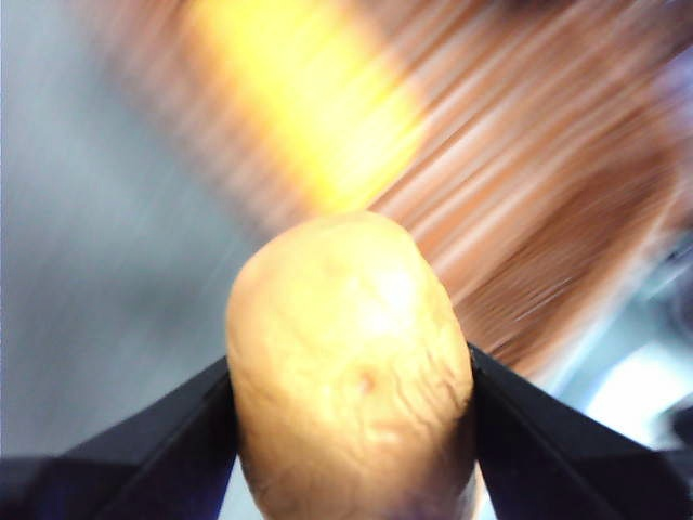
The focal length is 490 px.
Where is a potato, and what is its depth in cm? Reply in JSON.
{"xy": [350, 367], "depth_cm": 9.2}
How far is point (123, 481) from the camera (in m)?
0.07
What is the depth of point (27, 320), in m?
0.31
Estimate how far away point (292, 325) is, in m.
0.09
